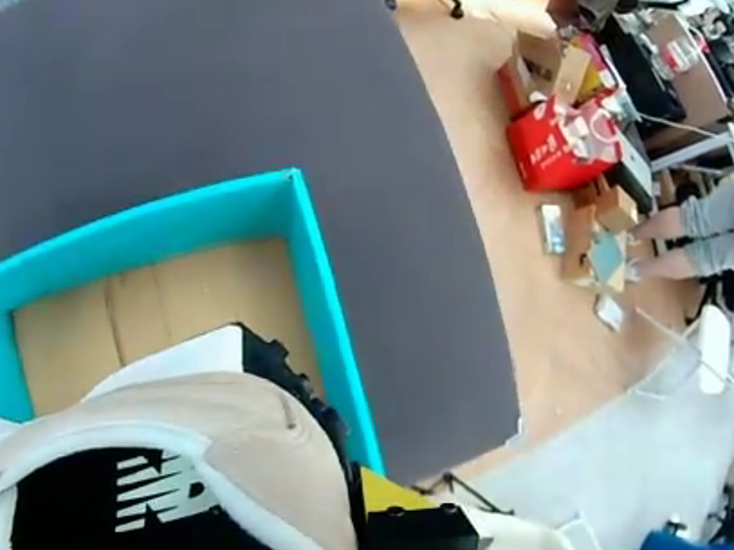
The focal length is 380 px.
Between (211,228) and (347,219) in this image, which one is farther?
(347,219)

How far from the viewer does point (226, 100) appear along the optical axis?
41.9 cm

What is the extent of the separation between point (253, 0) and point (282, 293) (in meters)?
0.453

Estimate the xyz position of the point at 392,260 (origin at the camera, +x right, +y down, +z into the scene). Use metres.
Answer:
(0.029, -0.017, 0.441)

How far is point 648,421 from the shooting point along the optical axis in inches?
61.84

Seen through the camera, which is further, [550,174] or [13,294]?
[550,174]

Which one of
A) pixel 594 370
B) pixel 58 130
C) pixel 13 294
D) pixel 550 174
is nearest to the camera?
pixel 13 294

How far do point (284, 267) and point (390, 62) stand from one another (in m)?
0.336

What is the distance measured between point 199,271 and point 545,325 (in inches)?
54.56

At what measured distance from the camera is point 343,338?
0.271 m

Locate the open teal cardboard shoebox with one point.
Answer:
(323, 318)

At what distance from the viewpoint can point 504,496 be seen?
128.8 centimetres

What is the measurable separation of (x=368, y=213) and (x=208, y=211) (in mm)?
201

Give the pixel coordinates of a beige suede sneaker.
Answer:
[179, 444]

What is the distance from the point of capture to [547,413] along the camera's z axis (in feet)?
4.508

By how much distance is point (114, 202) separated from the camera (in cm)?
36.6

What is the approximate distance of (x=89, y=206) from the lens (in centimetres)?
35.7

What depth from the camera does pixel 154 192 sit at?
380mm

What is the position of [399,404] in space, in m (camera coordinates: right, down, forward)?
(0.039, 0.148, 0.420)
